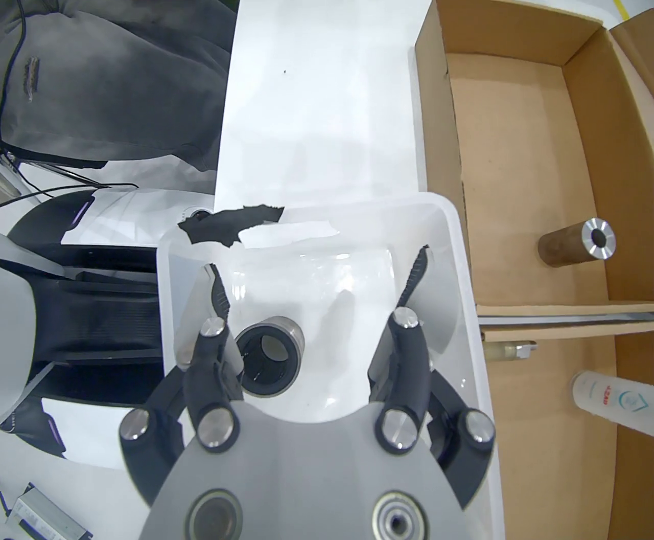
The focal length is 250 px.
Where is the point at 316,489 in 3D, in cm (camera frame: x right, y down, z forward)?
(0.0, 4.7, 4.8)

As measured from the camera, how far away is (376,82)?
281 mm

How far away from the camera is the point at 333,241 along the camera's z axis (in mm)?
247

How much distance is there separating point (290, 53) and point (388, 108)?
138 millimetres

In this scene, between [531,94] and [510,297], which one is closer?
[510,297]

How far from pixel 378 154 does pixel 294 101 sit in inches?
4.55

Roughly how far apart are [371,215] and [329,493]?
152mm

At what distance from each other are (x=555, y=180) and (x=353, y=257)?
250 millimetres

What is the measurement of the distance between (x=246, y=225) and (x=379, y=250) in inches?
5.65

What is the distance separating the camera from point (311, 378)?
0.773ft

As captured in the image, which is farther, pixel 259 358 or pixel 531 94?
pixel 531 94

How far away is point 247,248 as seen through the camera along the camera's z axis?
0.252m

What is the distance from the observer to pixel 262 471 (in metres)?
0.051

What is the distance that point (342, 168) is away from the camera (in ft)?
0.871

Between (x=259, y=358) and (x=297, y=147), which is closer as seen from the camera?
(x=259, y=358)

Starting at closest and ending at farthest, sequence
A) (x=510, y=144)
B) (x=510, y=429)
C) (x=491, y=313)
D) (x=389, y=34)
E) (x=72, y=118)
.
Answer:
(x=491, y=313), (x=510, y=429), (x=510, y=144), (x=389, y=34), (x=72, y=118)

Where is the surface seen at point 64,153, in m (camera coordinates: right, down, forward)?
(-0.432, -0.185, 0.390)

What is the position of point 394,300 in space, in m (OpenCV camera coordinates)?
(0.077, 0.040, 0.244)

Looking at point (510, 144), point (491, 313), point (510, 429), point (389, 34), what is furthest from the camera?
point (389, 34)

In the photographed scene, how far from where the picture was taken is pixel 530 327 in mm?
173

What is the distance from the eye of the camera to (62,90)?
0.329m

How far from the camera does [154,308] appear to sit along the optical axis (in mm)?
539

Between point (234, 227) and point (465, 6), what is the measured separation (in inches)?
13.01
